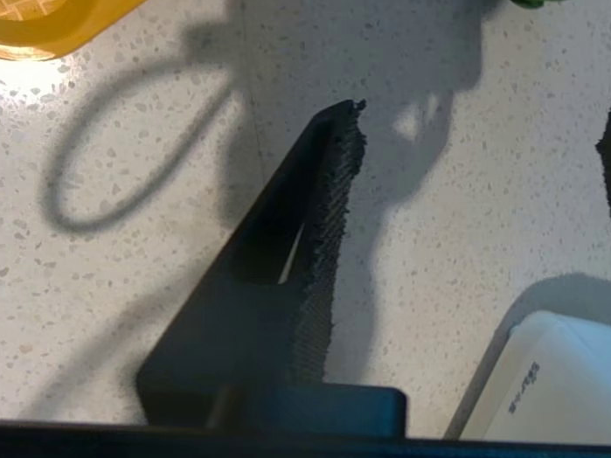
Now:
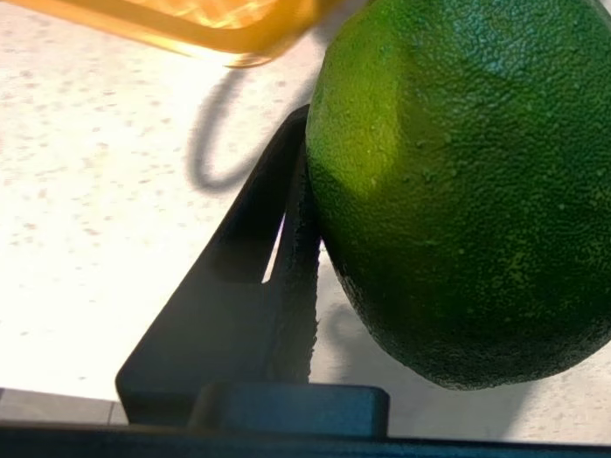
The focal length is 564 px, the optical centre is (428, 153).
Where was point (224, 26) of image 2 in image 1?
[4, 17]
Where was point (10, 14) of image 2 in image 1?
out of view
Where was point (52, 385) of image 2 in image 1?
out of view
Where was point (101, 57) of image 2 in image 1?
out of view
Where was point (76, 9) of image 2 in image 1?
out of view
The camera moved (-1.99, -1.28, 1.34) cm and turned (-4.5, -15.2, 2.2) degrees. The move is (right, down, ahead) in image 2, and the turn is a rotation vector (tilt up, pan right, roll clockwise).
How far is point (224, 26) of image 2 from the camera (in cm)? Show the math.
In image 1: (4, 17)
Lens distortion: too large to triangulate
Estimated depth ≈ 22.7 cm
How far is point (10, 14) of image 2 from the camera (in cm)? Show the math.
In image 1: out of view, so can't triangulate
Estimated depth ≈ 21.3 cm
